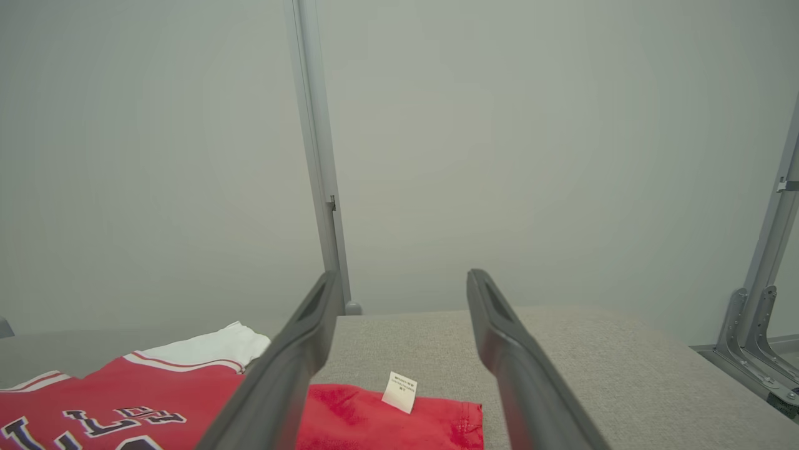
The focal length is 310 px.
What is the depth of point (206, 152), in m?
0.662
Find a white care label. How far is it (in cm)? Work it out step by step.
Position in the image: (401, 389)
Edge pixels: (386, 387), (414, 398)
Apparent span = √((414 - 386)² + (398 - 387)²) = 30 px
Actual span ≈ 2.5 cm
Distance = focal length × actual span / apparent span = 310 × 2.5 / 30 = 25.8 cm
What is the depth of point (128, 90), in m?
0.624
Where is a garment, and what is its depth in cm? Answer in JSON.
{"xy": [145, 404], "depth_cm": 25.6}
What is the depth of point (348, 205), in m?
0.678
